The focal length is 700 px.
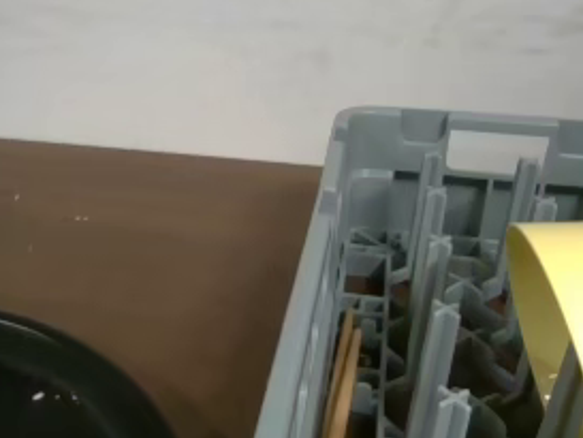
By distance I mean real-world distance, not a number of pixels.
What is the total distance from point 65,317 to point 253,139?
0.28 metres

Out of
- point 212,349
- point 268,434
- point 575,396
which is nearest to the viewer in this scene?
point 268,434

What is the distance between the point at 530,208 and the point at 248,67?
0.27 metres

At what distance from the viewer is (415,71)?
0.60 m

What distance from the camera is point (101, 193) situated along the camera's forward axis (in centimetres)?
57.3

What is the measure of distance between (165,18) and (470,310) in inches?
14.17

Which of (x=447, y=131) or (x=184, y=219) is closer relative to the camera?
(x=447, y=131)

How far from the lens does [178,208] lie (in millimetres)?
557

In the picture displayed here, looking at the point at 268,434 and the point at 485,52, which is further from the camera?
the point at 485,52

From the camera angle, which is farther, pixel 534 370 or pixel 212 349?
pixel 212 349

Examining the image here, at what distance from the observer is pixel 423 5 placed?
0.57 m

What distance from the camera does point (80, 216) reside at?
534 mm

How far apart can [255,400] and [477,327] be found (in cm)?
14.3

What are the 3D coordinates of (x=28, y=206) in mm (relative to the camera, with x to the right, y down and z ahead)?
(-216, -11, 547)

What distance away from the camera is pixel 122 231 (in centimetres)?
51.7

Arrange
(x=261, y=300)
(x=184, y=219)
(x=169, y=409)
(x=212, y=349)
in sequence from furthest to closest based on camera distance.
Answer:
(x=184, y=219) > (x=261, y=300) > (x=212, y=349) > (x=169, y=409)

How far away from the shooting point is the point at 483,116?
0.48 metres

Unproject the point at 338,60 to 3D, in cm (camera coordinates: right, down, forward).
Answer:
(3.8, -13.4, 60.1)

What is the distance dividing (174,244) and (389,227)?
0.506 ft

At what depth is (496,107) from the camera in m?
0.60

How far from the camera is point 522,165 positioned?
474mm

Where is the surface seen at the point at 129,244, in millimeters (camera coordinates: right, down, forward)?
(-120, 19, 501)

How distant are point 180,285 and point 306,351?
0.749 feet
